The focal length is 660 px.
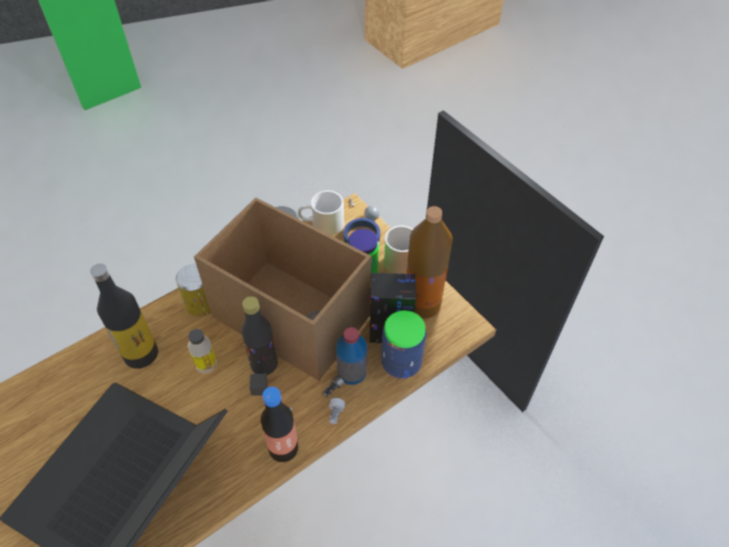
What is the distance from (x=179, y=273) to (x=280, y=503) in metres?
0.917

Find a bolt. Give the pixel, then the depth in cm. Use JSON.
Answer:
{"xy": [335, 409], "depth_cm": 136.0}

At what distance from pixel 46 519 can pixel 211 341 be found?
0.466 meters

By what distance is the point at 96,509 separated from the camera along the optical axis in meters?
1.243

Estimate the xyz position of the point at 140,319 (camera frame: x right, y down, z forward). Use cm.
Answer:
(-45.3, 9.3, 134.6)

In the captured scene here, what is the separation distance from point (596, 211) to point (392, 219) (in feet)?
2.813

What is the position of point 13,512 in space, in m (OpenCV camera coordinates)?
(-0.655, 0.446, 1.239)

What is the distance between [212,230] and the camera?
106.29 inches

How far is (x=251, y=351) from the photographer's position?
135.5cm

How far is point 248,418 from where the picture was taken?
1.370m

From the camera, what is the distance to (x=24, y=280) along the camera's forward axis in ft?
8.329

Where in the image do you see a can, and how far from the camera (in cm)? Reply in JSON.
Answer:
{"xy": [192, 291], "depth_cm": 144.0}

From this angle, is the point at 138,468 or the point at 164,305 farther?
the point at 164,305

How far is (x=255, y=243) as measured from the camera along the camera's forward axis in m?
1.527

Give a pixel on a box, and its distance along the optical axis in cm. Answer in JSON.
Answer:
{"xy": [389, 299], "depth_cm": 134.7}

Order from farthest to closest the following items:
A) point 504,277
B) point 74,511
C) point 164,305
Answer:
point 504,277 → point 164,305 → point 74,511

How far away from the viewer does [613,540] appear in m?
1.971

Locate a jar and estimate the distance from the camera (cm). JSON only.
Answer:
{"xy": [403, 344], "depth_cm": 132.1}

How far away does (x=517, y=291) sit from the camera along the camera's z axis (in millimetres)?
1889

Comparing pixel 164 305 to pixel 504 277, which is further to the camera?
pixel 504 277

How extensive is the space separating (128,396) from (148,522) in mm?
380
